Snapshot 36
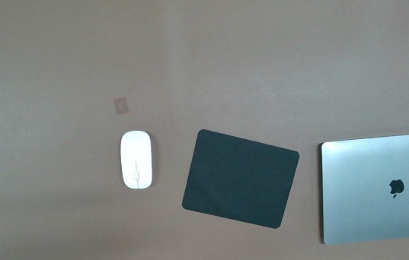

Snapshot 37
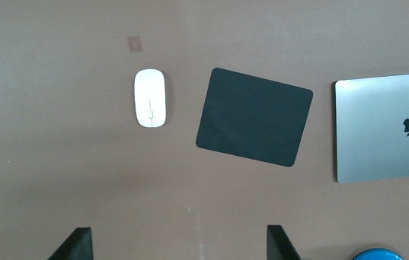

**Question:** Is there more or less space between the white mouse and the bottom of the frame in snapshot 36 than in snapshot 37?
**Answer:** less

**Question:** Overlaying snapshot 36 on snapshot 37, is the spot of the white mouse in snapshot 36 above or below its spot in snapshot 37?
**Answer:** below

